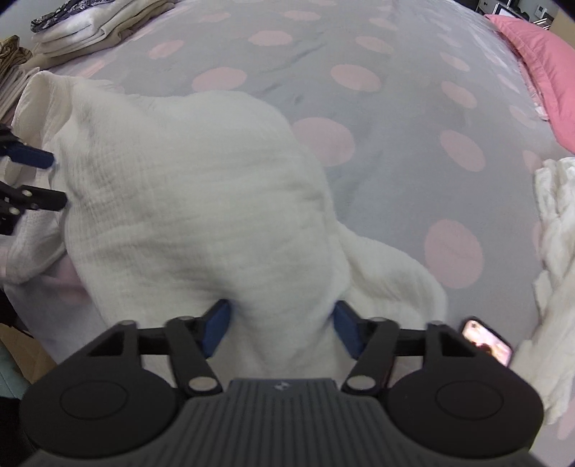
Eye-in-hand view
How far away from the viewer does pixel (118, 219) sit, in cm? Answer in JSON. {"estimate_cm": 15}
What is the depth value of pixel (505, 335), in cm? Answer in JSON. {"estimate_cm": 19}
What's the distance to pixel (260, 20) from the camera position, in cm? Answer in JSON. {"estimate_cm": 40}
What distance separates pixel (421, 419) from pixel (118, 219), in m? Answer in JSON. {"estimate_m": 0.18}
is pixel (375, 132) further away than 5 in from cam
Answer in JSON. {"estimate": true}
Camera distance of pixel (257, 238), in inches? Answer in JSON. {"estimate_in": 5}
